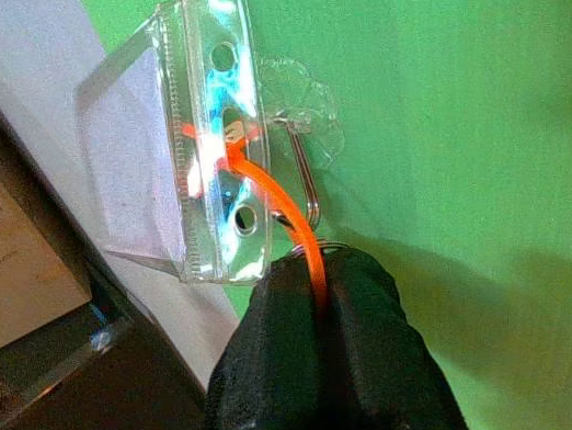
If you measured straight from the spot at (189, 136) to the spot at (61, 409) with a ruler, what would you get?

approximately 22.1 inches

Point to a hook, then give the depth in inches. It may not be in the frame, in which case answer 'missing'.

(302, 145), 4.2 inches

Give the depth of the spot at (11, 260) relative to the camera.

approximately 21.7 inches

